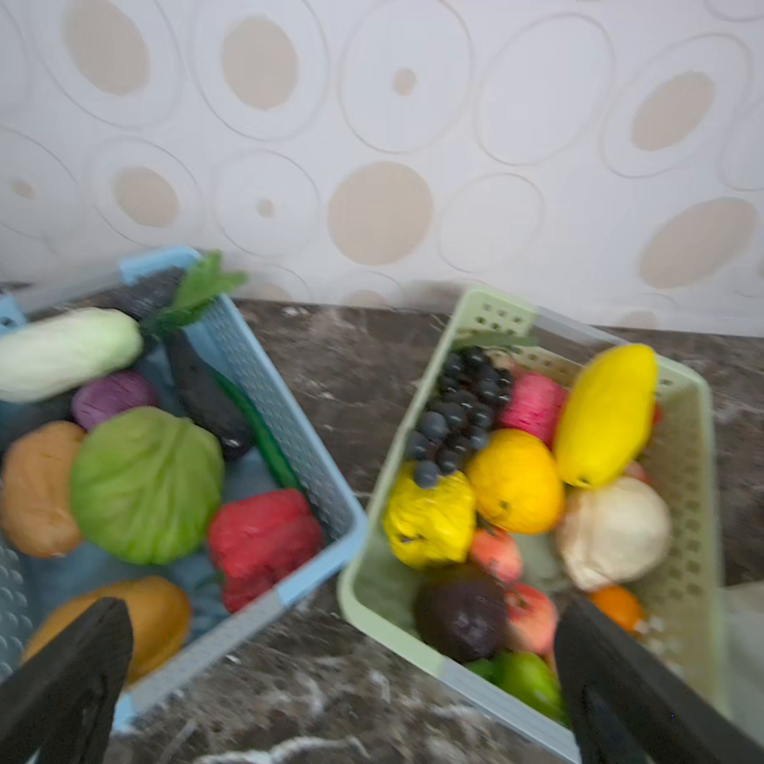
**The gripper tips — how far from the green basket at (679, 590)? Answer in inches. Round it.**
It measures 12 in.

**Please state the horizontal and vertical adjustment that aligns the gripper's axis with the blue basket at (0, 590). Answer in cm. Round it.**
It's 20 cm left and 13 cm down.

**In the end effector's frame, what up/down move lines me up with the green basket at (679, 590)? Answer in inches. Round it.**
It's 6 in down.

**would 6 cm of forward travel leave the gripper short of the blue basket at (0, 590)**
Yes

